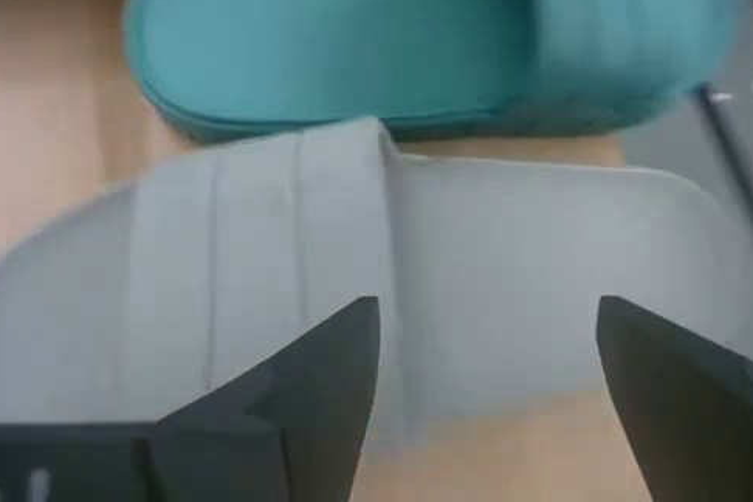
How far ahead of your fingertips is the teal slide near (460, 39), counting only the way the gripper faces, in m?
The gripper's remaining advance to be level with the teal slide near (460, 39) is 0.12 m.

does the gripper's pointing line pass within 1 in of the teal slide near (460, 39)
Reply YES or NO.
NO

